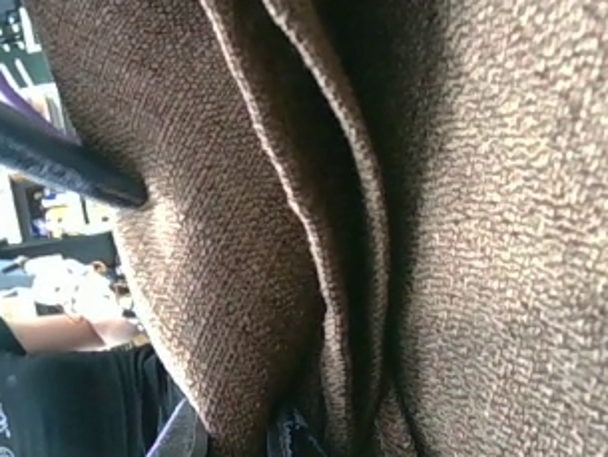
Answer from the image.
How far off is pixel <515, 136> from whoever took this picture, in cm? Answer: 8.8cm.
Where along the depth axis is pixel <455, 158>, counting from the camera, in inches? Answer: I'd say 4.0in.
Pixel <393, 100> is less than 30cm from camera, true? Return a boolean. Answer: True
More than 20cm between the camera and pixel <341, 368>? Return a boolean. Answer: False
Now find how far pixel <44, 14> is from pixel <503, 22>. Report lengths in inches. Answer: 3.1in or so.
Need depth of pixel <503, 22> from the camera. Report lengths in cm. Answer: Estimated at 8.7cm.
